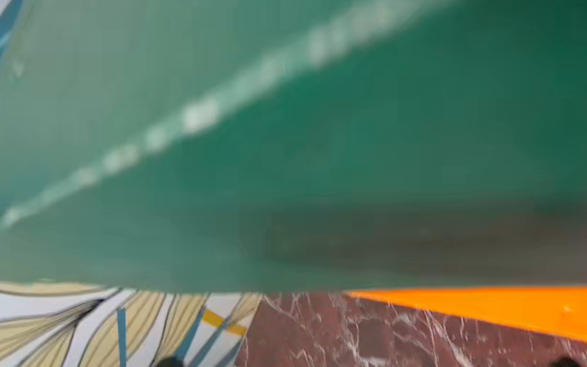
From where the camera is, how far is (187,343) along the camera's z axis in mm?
730

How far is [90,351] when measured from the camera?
2.184ft

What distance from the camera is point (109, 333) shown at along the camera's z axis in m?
0.669

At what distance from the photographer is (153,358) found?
713mm

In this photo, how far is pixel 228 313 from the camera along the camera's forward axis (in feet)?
2.443

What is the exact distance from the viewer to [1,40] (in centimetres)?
49.1

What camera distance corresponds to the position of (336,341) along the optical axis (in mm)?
533
